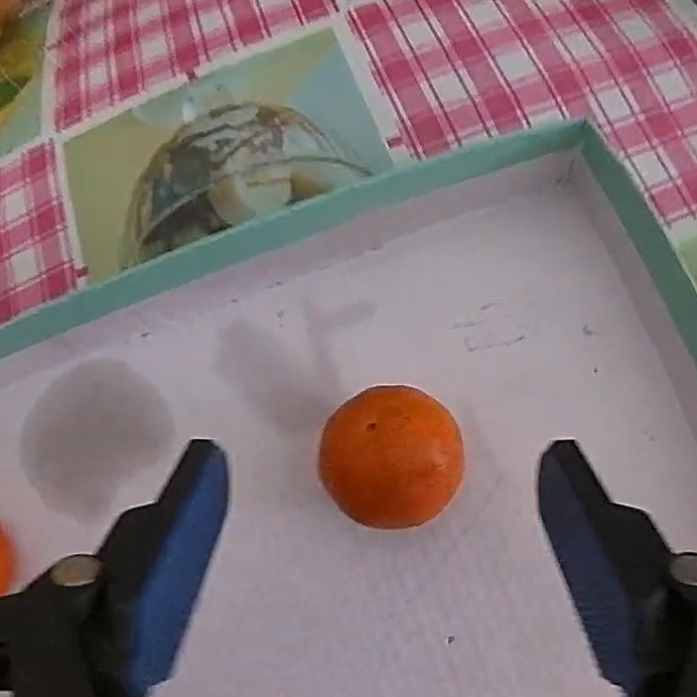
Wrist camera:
(1) depth of the orange at <389, 448>
Use a full sentence.
Solution: The camera is separated from the orange at <389, 448> by 13.6 cm.
(2) Hey, how wide's the orange at <389, 448>? Use a full sentence.
Solution: The span of the orange at <389, 448> from edge to edge is 3.4 cm.
